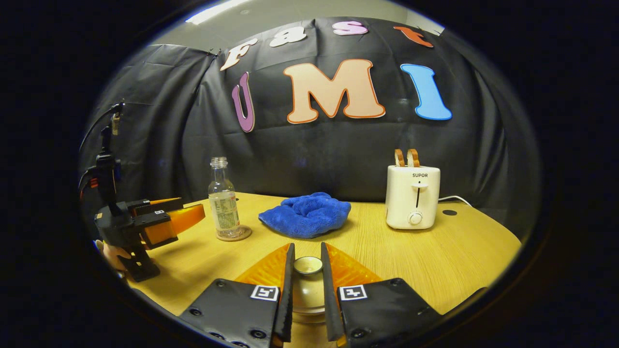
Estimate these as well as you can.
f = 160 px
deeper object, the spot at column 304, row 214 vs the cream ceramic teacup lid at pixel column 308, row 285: the spot at column 304, row 214
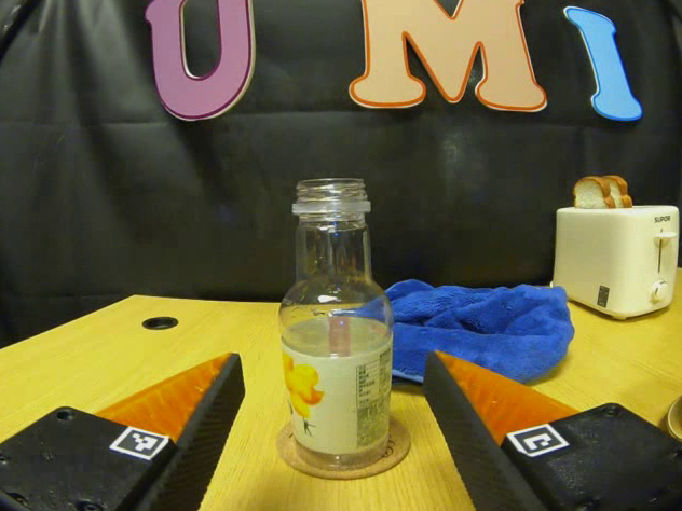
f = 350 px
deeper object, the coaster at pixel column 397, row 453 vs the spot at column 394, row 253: the spot at column 394, row 253
